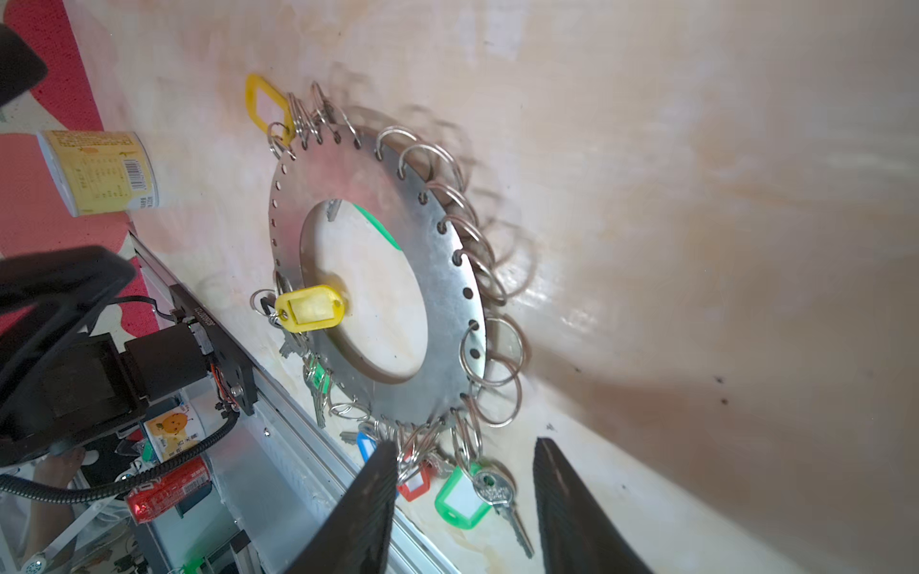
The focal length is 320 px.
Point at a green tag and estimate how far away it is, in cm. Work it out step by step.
Position in the image: (461, 507)
Edges: (444, 485), (476, 524)
Apparent span = sqrt((476 - 444)^2 + (524 - 485)^2) = 50 px
True span ≈ 2.3 cm
Depth = focal length * true span / apparent span = 320 * 2.3 / 50 = 14.7 cm
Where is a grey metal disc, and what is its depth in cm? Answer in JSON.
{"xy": [333, 170], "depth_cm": 13.7}
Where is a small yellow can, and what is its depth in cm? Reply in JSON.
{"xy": [100, 168], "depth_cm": 30.5}
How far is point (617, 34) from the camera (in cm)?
7.2
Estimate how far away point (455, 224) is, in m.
0.11
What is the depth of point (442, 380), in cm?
13.6
